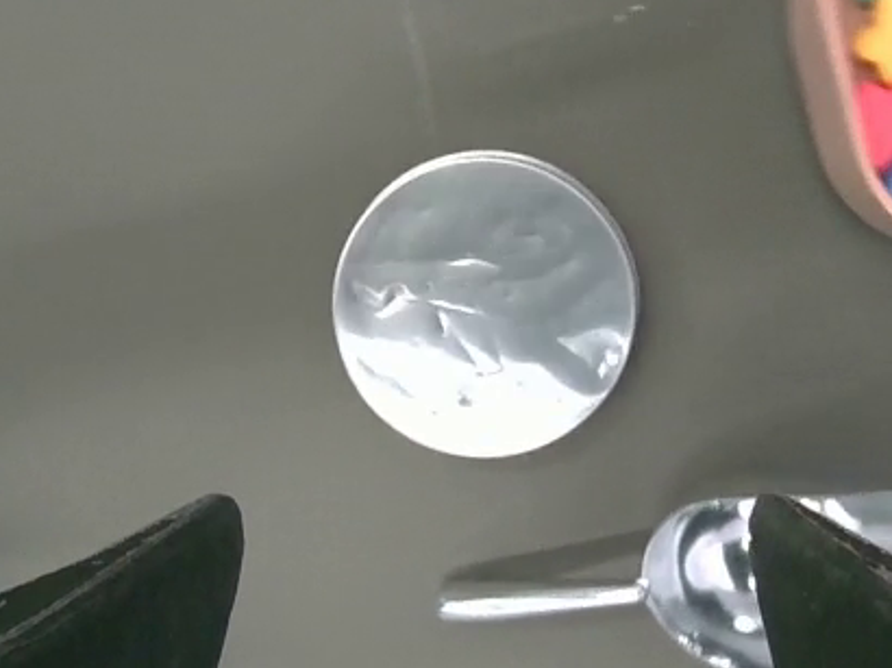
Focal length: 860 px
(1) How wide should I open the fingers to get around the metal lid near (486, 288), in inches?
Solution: Maybe 3.5 inches.
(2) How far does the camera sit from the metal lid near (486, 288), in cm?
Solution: Somewhere near 25.1 centimeters.
